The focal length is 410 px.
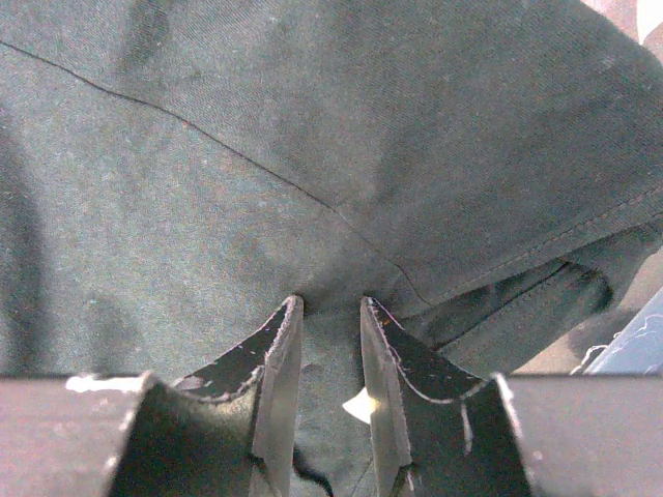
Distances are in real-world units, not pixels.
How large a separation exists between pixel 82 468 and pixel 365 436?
15.8 centimetres

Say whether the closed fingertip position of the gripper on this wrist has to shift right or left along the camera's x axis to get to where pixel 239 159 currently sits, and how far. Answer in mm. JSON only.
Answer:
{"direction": "left", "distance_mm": 31}

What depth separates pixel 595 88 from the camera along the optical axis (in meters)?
0.120

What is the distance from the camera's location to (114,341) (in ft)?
0.551

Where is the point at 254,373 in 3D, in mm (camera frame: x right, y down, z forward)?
(-16, 24, 81)

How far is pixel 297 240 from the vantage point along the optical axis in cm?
14.2

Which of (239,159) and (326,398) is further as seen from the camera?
(326,398)

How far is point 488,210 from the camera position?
0.137 m

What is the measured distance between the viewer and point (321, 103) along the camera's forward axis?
12.8 cm

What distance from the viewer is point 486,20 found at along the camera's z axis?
0.114 meters

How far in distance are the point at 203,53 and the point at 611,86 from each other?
0.405 feet

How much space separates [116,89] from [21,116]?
0.119 ft

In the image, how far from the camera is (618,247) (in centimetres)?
14.2

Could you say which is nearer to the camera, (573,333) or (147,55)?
(147,55)

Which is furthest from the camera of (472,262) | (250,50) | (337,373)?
(337,373)

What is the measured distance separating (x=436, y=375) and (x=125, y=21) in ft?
0.433

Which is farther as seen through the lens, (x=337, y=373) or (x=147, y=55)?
(x=337, y=373)

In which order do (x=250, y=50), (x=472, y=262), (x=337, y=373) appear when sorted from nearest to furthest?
(x=250, y=50), (x=472, y=262), (x=337, y=373)

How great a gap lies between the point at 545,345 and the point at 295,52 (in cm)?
13.9

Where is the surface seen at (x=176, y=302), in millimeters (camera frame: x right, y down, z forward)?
(-61, 19, 156)

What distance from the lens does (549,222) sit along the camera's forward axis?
5.43 inches

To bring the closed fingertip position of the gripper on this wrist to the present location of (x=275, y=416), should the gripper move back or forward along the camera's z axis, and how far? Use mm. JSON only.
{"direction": "back", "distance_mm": 64}

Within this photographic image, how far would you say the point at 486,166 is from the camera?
13.3 cm

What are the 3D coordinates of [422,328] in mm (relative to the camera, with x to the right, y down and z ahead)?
(33, 29, 156)

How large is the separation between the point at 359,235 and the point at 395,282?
0.023m

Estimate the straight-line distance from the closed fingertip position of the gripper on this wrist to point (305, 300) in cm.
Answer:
1.0

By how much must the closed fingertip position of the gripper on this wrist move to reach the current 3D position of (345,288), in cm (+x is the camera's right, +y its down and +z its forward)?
(0.5, -0.6, 0.0)
